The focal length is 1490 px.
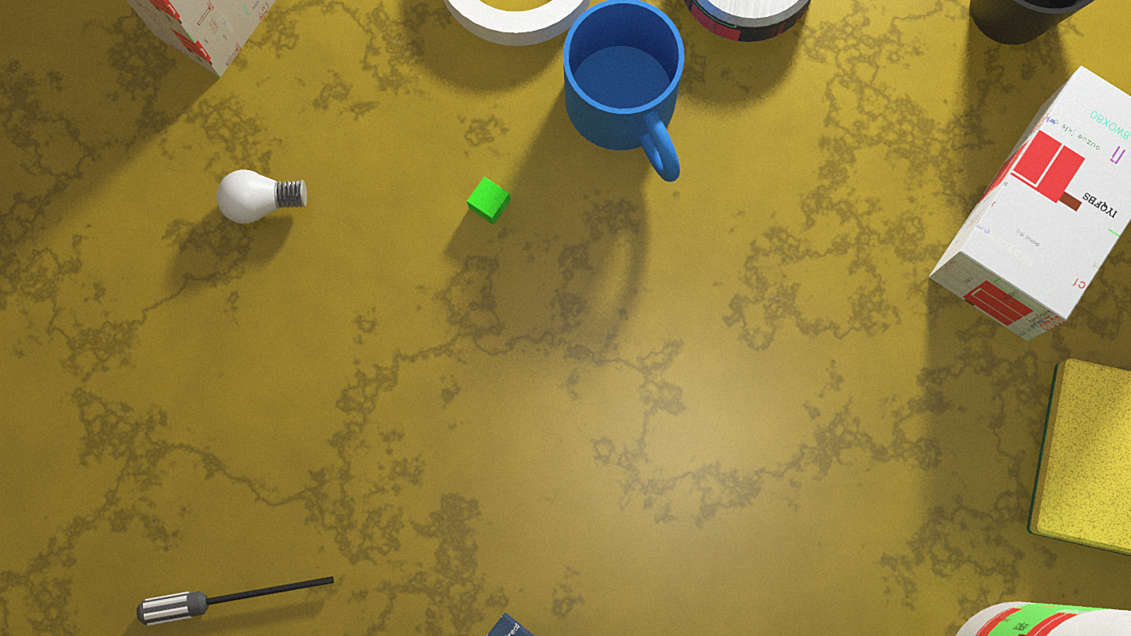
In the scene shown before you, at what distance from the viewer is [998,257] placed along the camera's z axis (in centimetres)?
82.8

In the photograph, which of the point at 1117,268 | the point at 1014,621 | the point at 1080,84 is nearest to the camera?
the point at 1014,621

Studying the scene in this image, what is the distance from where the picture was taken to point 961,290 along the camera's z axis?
34.90 inches

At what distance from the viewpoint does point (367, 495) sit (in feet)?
2.908

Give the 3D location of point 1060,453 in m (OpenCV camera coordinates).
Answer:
(0.287, 0.079, 0.861)

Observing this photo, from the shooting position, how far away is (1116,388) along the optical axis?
34.14 inches

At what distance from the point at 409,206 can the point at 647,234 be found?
147 millimetres

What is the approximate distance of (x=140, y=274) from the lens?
91.0 centimetres

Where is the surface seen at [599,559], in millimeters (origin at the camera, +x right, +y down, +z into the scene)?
(20, 143, 878)

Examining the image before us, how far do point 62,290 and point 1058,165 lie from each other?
1.946 feet

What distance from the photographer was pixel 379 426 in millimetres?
893

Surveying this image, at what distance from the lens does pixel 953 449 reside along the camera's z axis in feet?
2.909

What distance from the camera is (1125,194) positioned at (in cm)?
83.3

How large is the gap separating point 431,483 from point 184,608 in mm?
159

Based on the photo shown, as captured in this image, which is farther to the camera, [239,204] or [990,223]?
[239,204]

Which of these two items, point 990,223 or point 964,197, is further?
point 964,197

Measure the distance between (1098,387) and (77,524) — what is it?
607 millimetres
